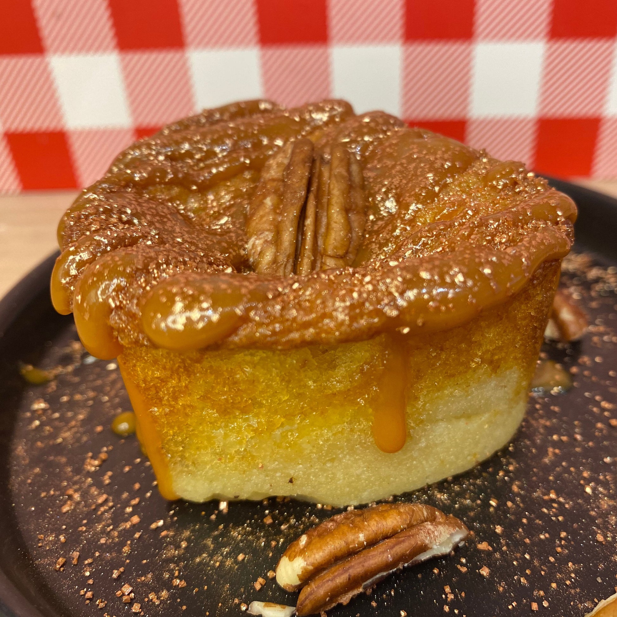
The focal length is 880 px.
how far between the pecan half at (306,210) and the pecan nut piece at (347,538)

Approximately 0.055 metres

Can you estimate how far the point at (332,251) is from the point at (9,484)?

Approximately 0.068 metres

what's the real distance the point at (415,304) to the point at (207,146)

Approximately 0.063 metres

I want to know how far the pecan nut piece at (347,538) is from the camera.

Approximately 0.134 metres

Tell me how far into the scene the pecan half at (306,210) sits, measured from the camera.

Approximately 0.152 metres

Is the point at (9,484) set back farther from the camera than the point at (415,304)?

Yes

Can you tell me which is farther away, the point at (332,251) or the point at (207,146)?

The point at (207,146)

